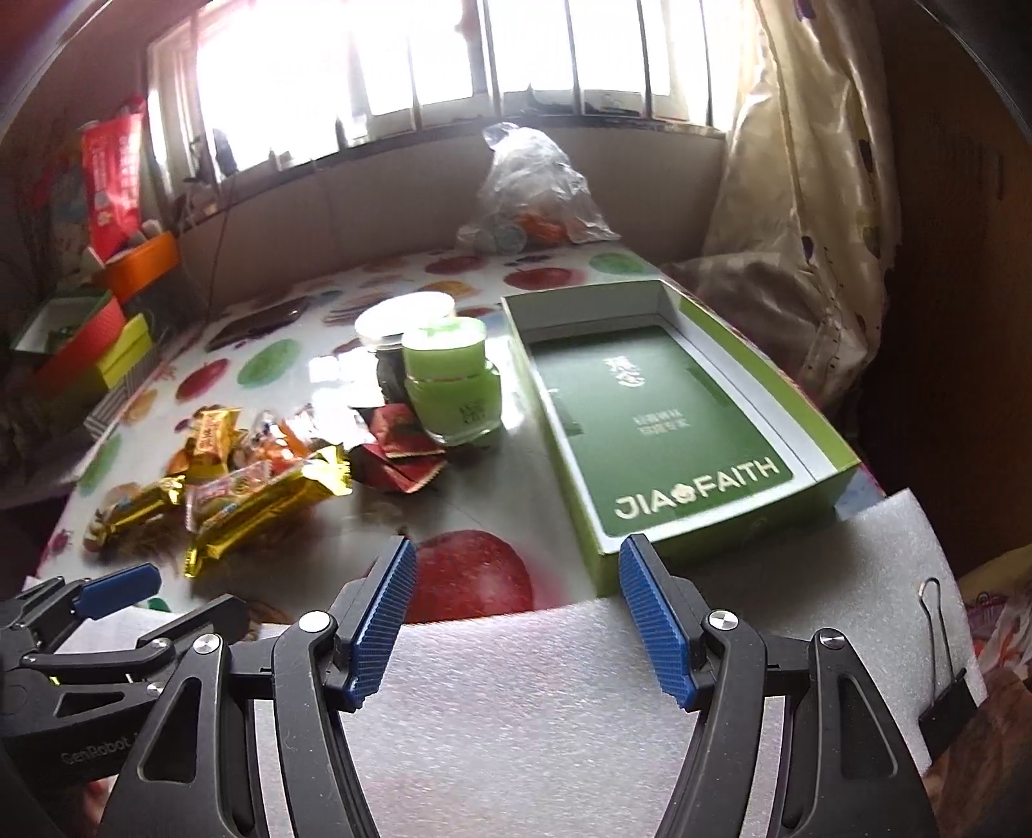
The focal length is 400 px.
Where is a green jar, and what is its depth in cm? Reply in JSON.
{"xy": [453, 385], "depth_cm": 21.2}
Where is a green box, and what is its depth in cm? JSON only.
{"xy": [678, 438], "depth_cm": 22.0}
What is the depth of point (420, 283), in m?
0.48
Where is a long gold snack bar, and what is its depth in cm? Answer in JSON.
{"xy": [317, 478], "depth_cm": 18.0}
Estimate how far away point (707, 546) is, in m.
0.15
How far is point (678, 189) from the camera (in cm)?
60.5
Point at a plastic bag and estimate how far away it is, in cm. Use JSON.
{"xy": [532, 199], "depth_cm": 48.2}
